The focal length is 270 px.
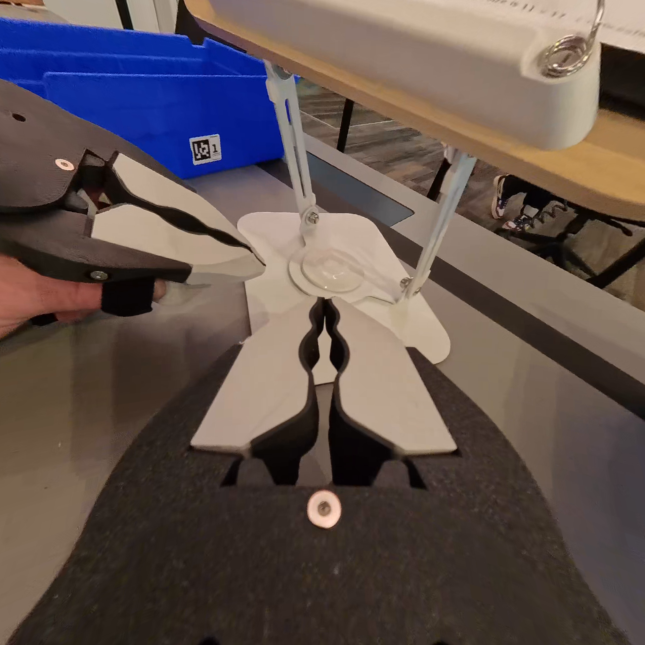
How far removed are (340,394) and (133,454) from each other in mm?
51

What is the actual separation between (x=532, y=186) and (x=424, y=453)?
2.514 m

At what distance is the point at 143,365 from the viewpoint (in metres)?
0.182

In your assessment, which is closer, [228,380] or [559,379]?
[228,380]

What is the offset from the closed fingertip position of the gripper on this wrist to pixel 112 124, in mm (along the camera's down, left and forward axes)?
(-176, 199, 112)

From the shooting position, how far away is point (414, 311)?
0.256 m

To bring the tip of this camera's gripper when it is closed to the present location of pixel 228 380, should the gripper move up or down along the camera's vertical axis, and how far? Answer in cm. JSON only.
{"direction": "down", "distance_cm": 2.8}

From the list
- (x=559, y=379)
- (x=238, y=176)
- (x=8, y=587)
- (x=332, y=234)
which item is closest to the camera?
(x=8, y=587)

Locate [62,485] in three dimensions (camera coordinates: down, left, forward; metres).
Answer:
(0.081, 0.130, 0.135)

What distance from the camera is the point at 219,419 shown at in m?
0.069

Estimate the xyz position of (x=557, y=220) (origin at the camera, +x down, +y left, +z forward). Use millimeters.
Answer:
(-891, -2061, 2373)

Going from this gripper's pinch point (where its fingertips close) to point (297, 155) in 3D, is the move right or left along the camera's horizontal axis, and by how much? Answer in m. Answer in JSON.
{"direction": "left", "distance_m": 0.023}

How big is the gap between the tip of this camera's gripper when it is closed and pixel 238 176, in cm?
32.1

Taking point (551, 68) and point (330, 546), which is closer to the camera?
point (330, 546)

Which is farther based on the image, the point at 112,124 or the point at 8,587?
the point at 112,124

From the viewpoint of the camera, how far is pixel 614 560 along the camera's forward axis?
15.5 cm

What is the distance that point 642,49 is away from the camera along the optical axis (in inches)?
2.83

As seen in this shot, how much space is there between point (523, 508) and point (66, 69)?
1.919ft

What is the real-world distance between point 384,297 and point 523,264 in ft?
0.758

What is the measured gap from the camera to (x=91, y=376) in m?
0.171

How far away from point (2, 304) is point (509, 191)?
2610mm

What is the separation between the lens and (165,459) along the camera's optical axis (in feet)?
0.198

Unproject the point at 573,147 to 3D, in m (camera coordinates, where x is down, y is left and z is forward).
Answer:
(-0.057, -0.081, 0.088)

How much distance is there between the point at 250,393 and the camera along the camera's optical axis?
0.076 meters

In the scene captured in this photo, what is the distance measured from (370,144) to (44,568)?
11.123 ft

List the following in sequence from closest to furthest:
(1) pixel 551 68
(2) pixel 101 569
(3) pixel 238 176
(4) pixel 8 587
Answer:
(2) pixel 101 569, (1) pixel 551 68, (4) pixel 8 587, (3) pixel 238 176

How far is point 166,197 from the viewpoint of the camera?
147 mm
